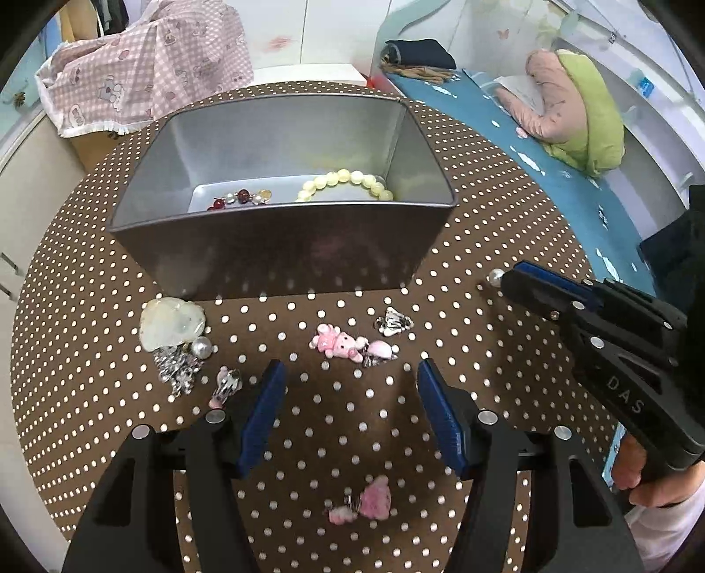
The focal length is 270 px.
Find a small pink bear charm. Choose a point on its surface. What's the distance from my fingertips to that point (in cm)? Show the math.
Where the fingertips would meet: pixel (353, 366), depth ≈ 13.1 cm
Small pink bear charm: pixel (331, 341), depth ≈ 13.5 cm
Ahead = object depth − fingertip depth = 13.5 − 13.1 = 0.4 cm
Right of the fingertips ≈ -1.1 cm
Down from the fingertips ≈ -1.2 cm
Distance = √(ahead² + right² + down²) = √(0.4² + (-1.1)² + (-1.2)²) = 1.7 cm
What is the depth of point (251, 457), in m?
0.066
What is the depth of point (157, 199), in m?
0.113
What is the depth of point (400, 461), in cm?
11.5
